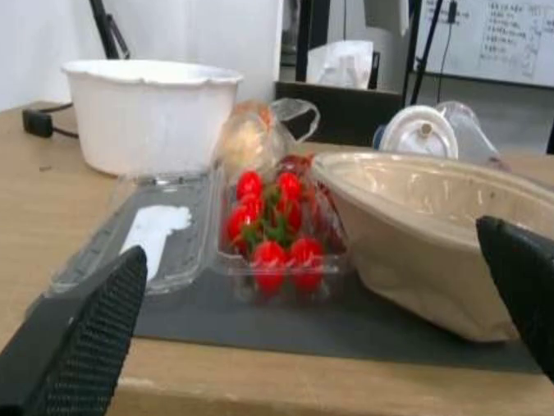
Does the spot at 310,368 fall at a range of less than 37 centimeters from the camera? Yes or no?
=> yes
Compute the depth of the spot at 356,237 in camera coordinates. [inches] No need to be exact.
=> 11 inches
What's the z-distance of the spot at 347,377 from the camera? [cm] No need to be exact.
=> 22 centimeters
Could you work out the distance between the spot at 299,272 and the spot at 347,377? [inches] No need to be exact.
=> 2 inches
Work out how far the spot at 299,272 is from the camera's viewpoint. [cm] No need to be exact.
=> 25 centimeters
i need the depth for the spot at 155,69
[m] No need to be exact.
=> 0.60 meters
